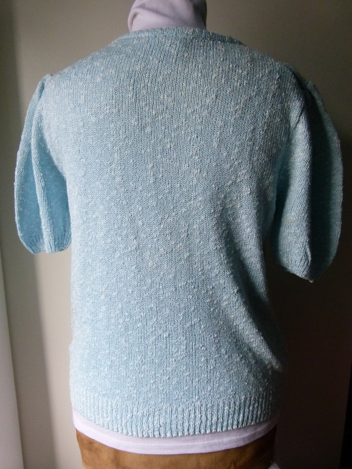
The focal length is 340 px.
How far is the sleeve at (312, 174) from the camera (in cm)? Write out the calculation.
Opposite edges: (312, 84), (295, 275)
Actual size ≈ 30.9 cm
Size in pixels = sqrt((312 - 295)^2 + (275 - 84)^2) = 192 px
Distance from the camera = focal length * actual size / size in pixels = 340 * 30.9 / 192 = 54.7 cm
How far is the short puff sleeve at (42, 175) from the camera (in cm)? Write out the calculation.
Opposite edges: (42, 79), (61, 251)
Actual size ≈ 29.2 cm
Size in pixels = sqrt((61 - 42)^2 + (251 - 79)^2) = 173 px
Distance from the camera = focal length * actual size / size in pixels = 340 * 29.2 / 173 = 57.4 cm
